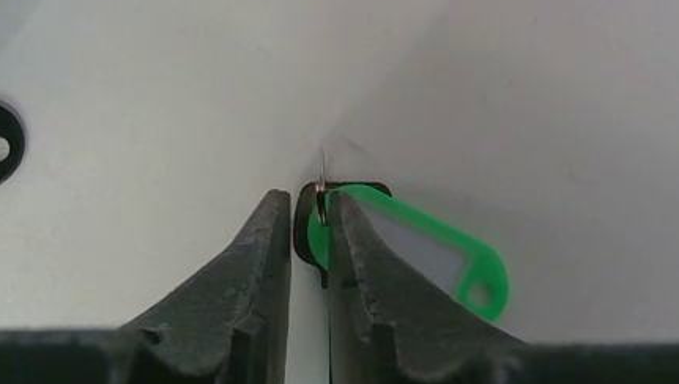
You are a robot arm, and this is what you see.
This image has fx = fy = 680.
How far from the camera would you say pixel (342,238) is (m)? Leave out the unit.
0.116
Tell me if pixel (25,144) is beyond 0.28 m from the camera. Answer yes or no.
No
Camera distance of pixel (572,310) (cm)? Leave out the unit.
16.0
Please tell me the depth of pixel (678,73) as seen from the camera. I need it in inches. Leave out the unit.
6.5
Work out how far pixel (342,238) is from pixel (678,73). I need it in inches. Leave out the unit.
4.1
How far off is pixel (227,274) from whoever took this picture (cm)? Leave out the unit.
9.7
